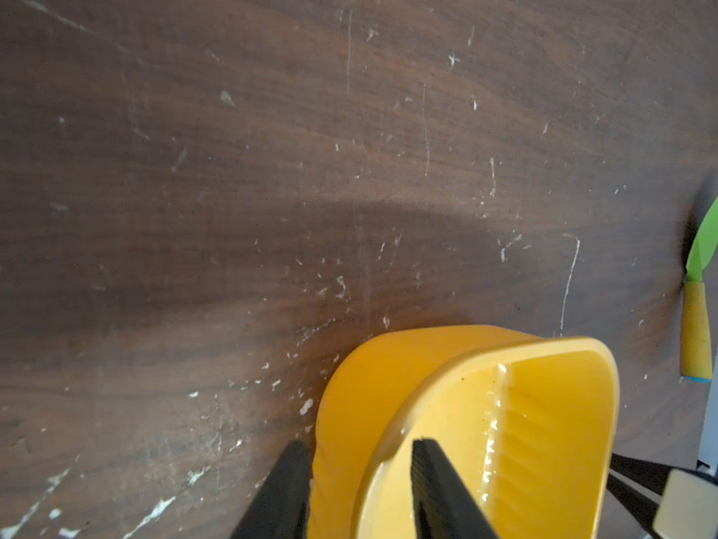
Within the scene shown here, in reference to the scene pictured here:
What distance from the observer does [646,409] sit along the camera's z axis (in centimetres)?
37.7

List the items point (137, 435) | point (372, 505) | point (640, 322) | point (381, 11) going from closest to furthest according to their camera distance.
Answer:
point (372, 505) < point (137, 435) < point (381, 11) < point (640, 322)

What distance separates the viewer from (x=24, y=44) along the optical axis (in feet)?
0.311

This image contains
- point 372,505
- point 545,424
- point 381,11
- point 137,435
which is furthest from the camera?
point 545,424

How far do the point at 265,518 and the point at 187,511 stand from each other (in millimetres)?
101

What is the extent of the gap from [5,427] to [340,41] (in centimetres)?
17.9

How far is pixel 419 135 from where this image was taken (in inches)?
6.65

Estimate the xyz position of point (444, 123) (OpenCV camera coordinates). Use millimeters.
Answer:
(46, -73, 176)

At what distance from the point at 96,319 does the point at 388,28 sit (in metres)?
0.164

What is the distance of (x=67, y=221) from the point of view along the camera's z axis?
0.105 metres

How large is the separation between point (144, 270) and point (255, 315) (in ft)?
0.142

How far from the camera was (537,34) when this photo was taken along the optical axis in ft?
0.667

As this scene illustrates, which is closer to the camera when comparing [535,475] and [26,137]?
[26,137]

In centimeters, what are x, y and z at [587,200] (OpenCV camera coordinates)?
(17.8, -5.0, 25.6)

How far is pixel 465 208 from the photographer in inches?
7.55

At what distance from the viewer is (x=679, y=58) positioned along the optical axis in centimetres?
30.3

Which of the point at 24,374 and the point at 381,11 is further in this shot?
the point at 381,11

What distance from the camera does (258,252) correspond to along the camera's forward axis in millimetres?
136

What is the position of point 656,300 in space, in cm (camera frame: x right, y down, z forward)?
(31.5, 3.1, 34.8)

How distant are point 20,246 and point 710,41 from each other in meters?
0.553

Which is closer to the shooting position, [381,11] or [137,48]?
[137,48]

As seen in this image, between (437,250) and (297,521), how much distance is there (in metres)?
0.141

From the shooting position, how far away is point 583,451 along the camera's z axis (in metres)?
0.187
